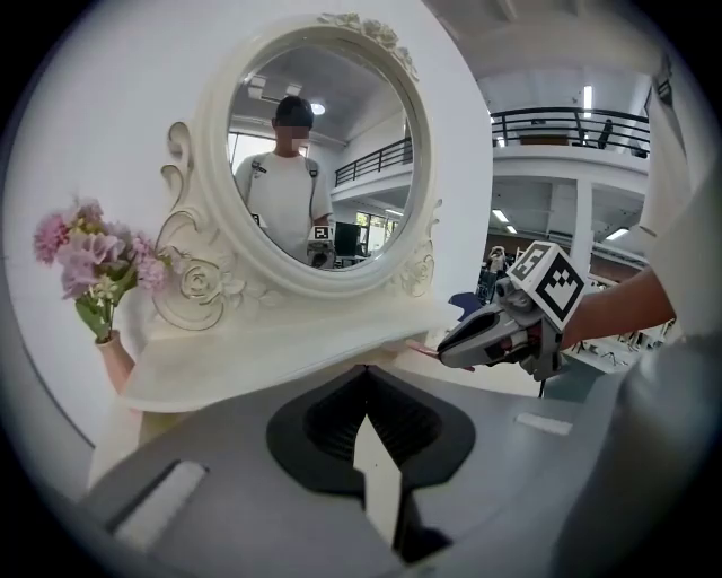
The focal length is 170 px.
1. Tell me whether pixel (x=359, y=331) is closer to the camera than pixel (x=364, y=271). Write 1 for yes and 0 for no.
1
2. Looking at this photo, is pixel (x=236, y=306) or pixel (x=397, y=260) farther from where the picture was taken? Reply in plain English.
Pixel (x=397, y=260) is the farther one.
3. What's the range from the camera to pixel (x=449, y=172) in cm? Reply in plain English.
I'd estimate 46.7 cm.
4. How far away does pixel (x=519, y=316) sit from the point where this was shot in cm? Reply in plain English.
Estimated at 15.2 cm.
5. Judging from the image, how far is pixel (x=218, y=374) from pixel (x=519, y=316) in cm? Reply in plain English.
36.9 cm or so.
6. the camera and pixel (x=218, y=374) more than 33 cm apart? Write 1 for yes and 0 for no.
0
